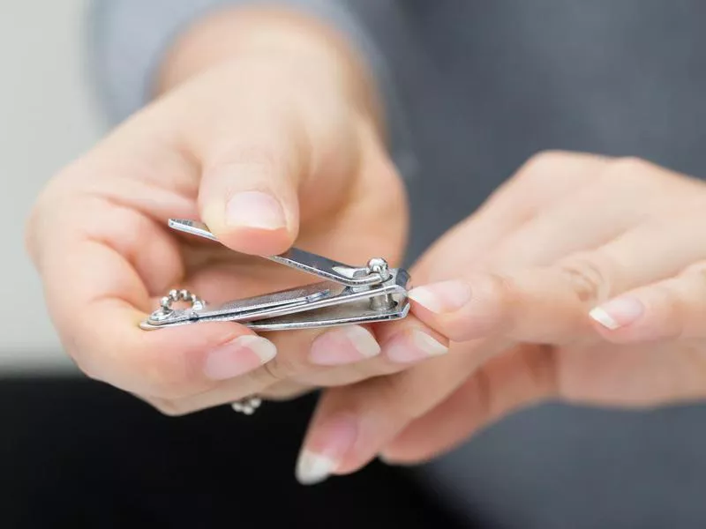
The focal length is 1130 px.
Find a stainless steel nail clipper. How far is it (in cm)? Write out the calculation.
Position in the image: (299, 301)
Opposite edges: (161, 301), (405, 291)
Apparent size = √((405 − 161)² + (301 − 291)²) = 244 px
Physical size ≈ 5.3 cm
Depth = focal length × physical size ÷ apparent size = 1130 × 5.3 ÷ 244 = 24.5 cm
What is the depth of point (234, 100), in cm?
29.9
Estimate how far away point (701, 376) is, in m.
0.31
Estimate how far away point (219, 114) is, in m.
0.29
